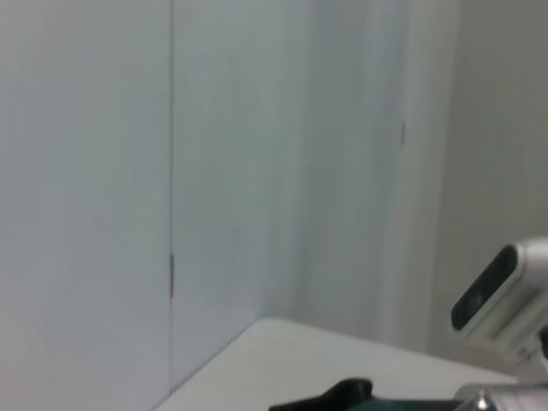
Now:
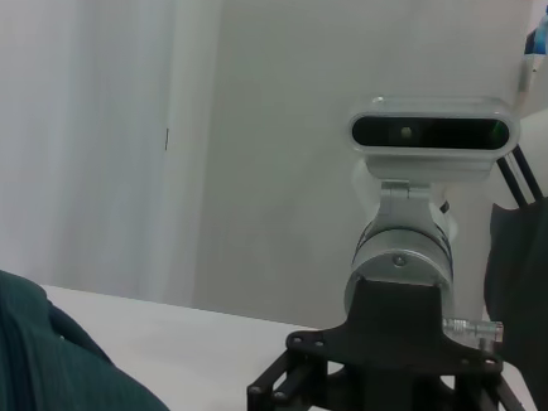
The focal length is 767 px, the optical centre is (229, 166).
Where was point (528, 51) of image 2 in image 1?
out of view
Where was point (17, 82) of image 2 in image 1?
[248, 130]
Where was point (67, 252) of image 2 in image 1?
[302, 276]
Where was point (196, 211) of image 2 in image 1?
[434, 198]
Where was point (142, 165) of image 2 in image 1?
[376, 171]
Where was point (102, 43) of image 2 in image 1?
[334, 62]
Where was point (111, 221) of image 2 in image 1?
[345, 234]
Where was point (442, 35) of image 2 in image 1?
out of view
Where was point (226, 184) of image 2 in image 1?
[468, 168]
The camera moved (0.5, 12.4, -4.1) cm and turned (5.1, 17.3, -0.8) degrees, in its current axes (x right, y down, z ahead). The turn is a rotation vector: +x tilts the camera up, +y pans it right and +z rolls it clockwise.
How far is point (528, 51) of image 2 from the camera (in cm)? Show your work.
Match in image 1: out of view, so can't triangulate
Depth by eye: about 176.1 cm
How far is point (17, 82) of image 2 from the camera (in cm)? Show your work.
Match in image 1: (248, 130)
Lens distortion: small
Without the rotation = (248, 130) rotated by (-5.1, -17.3, 0.8) degrees = (11, 197)
Shift in y = 197 - 82 = 115 px
Pixels from centre = 197 - 166 = 31 px
Depth = (focal length * move down - pixels from centre * move ahead) / shift = (767 * 12.4 - 31 * (-4.1)) / 115 = (9510.8 - (-127.1)) / 115 = 9637.9 / 115 = 83.8 cm
